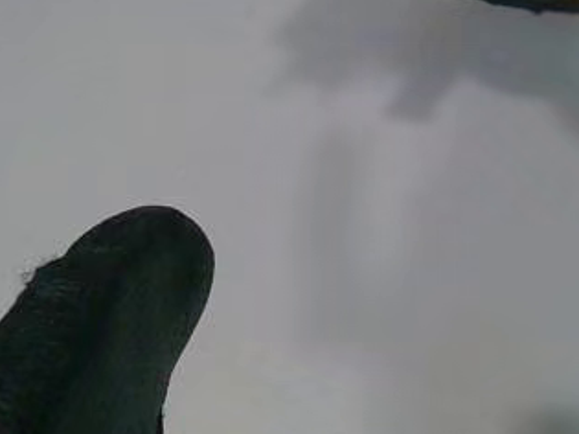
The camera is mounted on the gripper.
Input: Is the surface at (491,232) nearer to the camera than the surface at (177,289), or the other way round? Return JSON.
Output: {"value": "surface at (177,289)"}
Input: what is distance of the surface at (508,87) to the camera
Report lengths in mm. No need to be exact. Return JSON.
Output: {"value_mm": 260}
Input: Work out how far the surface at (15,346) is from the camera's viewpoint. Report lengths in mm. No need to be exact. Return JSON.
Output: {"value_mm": 69}
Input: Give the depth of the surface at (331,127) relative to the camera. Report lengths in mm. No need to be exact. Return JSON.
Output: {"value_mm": 269}
